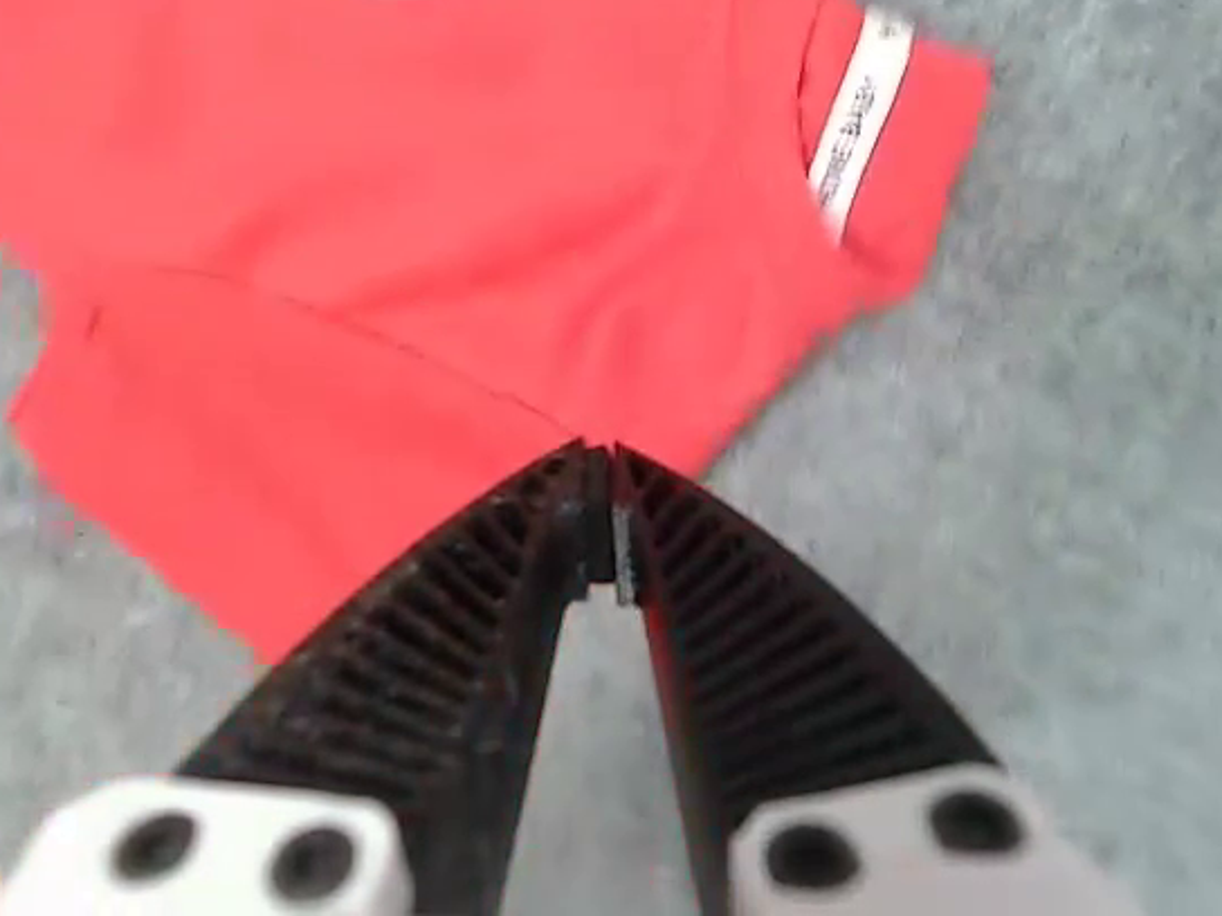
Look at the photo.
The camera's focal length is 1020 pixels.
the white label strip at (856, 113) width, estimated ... 13 millimetres
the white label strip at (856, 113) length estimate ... 46 millimetres
